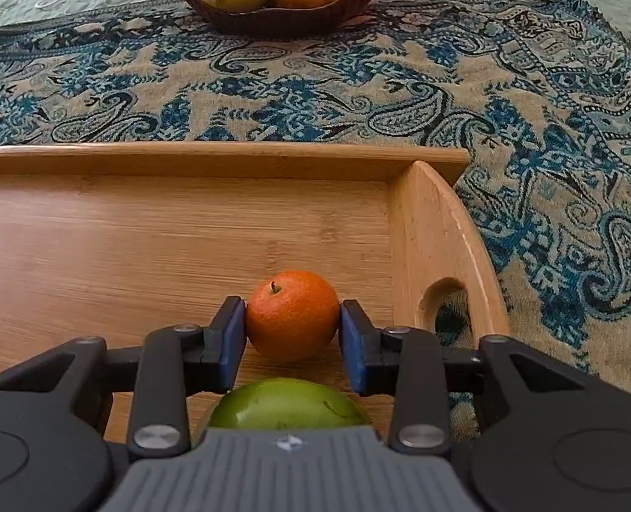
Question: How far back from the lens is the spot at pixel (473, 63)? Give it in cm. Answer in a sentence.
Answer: Along the camera's viewing axis, the spot at pixel (473, 63) is 31 cm out.

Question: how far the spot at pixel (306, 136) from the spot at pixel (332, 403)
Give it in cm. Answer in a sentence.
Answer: The spot at pixel (306, 136) and the spot at pixel (332, 403) sit about 20 cm from each other.

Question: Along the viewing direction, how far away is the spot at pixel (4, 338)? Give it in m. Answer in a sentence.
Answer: The estimated depth of the spot at pixel (4, 338) from the camera is 0.18 m.

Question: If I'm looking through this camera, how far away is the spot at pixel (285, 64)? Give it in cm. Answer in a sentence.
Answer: Relative to the camera, the spot at pixel (285, 64) sits at a depth of 33 cm.

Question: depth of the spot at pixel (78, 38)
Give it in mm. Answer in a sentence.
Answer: The distance between the lens and the spot at pixel (78, 38) is 371 mm.

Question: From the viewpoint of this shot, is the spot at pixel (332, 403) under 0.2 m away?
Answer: yes

